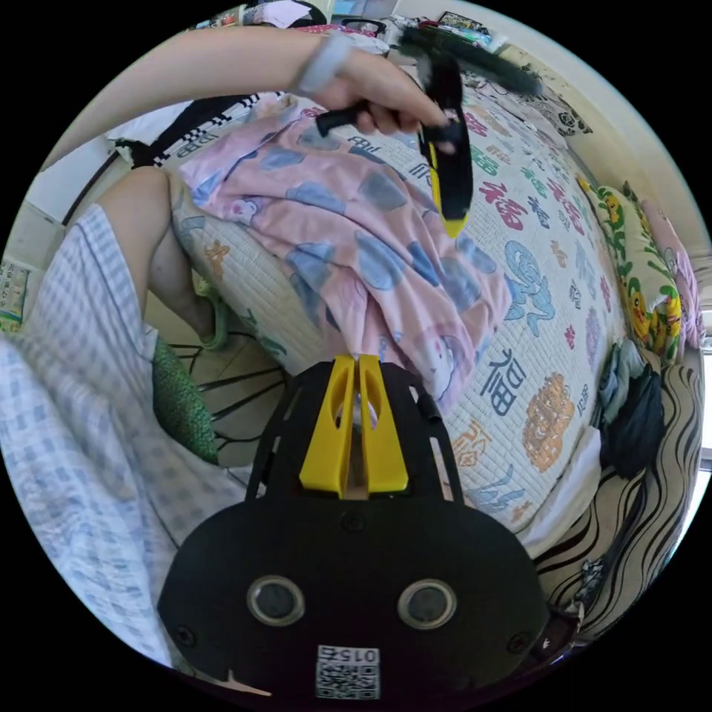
Which is closest to the camera between the point at (538, 347) and the point at (295, 265)? Reply in plain English.

The point at (295, 265), by the look of it.

The point at (499, 495) is it farther from camera than the point at (320, 268)? Return a boolean.

true

Which is the closer of the two, the point at (183, 414) or the point at (514, 480)? Reply in plain English.

The point at (183, 414) is closer.

